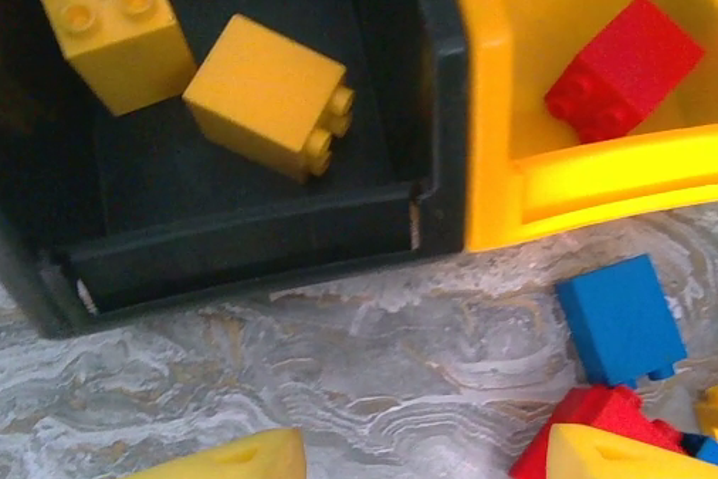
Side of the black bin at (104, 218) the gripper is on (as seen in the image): right
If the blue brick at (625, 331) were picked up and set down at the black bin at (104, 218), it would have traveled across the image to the left.
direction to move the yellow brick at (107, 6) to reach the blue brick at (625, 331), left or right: right
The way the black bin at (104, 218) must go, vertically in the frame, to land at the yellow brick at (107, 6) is up.
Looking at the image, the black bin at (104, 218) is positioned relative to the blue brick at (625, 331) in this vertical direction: up.
